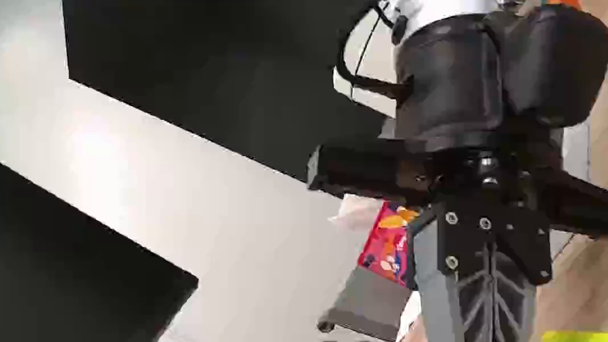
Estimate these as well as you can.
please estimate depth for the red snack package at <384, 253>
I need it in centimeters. The camera is 102.4 centimeters from the red snack package at <384, 253>.
